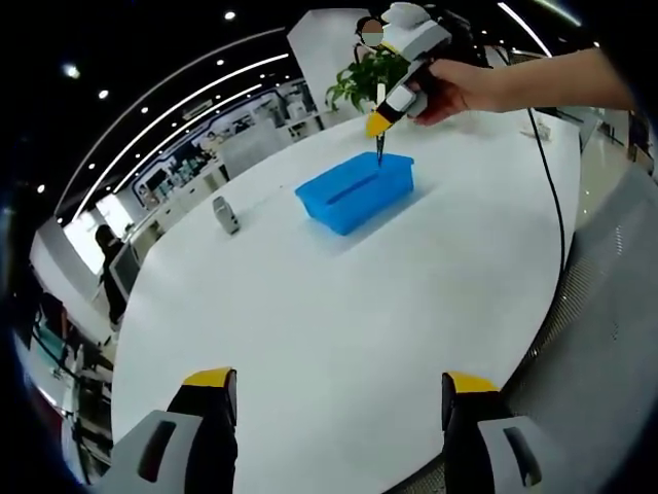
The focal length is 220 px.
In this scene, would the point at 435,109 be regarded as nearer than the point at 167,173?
Yes

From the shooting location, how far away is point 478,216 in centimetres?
24.5

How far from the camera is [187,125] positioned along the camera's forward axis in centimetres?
316.1

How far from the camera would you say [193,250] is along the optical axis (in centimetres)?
47.8

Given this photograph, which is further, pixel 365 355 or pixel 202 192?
pixel 202 192

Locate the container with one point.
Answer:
[339,201]

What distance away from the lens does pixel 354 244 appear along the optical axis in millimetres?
283

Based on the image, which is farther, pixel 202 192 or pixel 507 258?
pixel 202 192

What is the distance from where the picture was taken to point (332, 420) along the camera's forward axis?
0.480 ft

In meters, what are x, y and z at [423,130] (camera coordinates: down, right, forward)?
(-0.444, 0.264, 0.569)

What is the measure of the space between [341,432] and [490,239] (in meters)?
0.255

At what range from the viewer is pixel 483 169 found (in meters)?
0.320

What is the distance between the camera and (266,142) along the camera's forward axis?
1.397 meters

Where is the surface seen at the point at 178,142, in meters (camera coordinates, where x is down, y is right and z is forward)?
(-2.798, -3.673, 3.244)

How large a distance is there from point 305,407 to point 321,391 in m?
0.020

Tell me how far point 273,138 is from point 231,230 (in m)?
1.377

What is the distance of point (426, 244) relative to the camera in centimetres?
24.3

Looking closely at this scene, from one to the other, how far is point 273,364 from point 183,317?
0.233 m
